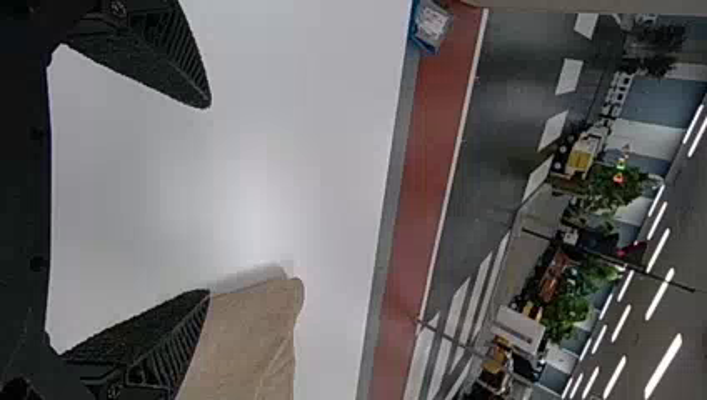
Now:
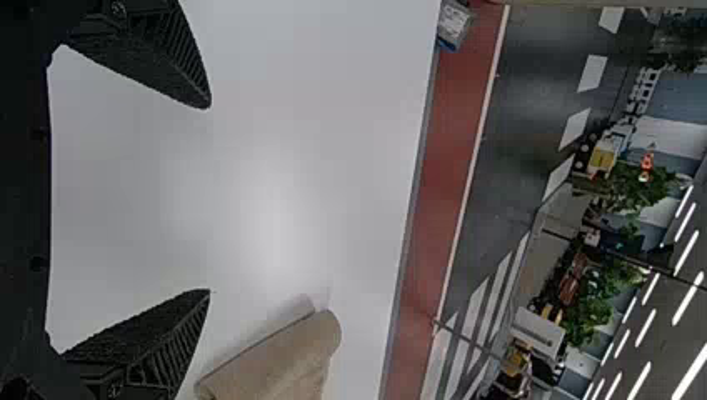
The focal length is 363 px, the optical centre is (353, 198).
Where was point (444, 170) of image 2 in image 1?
[425, 172]
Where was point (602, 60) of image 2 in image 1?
[578, 64]
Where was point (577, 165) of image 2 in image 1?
[556, 166]
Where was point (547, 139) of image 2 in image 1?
[527, 140]
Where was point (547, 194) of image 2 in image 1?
[527, 194]
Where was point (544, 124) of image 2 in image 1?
[523, 126]
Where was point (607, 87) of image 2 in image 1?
[584, 90]
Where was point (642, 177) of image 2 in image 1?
[617, 177]
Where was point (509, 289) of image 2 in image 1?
[491, 288]
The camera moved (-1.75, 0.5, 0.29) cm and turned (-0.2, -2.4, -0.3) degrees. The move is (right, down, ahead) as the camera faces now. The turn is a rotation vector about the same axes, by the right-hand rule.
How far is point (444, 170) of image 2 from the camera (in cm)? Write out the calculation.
In image 1: (425, 172)
Lens distortion: small
With the camera's turn undone = (425, 172) rotated by (0.2, 2.4, 0.3) degrees = (441, 171)
Disparity in x = 441 - 444 = -3 px, too small to triangulate
Depth by eye ≈ 262.7 cm
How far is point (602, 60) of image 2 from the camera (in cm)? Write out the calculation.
In image 1: (578, 64)
Lens distortion: small
With the camera's turn undone = (578, 64) rotated by (0.2, 2.4, 0.3) degrees = (601, 60)
Disparity in x = 601 - 602 = -1 px, too small to triangulate
Depth by eye ≈ 634.1 cm
